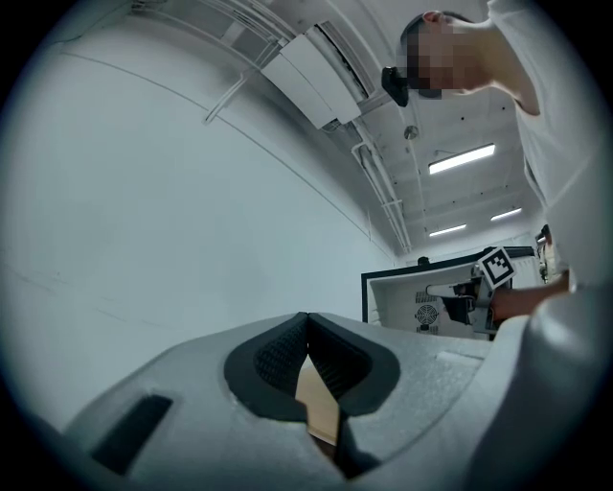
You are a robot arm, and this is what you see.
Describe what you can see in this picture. A fisheye view shows dark gripper fingers in front of a large pale wall, with a person in a white top on the right, a device bearing a black-and-white square marker, and lights and pipes on the ceiling.
Estimate the real-world distance between the point at pixel (431, 302) and the spot at pixel (194, 271). Measure in m. 1.012 metres
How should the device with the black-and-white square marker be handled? Gently, keeping the marker uncovered.
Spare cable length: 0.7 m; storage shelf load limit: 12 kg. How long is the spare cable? The spare cable is 0.7 m long.
Tell me how far into the scene the spot at pixel (383, 175) sits, measured from the camera. Measure in m. 1.893 metres
How far off is the spot at pixel (368, 212) from whoever took this picture? Measure in m. 2.708 metres
depth from camera for the point at pixel (431, 302)
Measure in m. 0.462 metres
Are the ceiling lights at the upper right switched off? No, the ceiling lights are glowing.
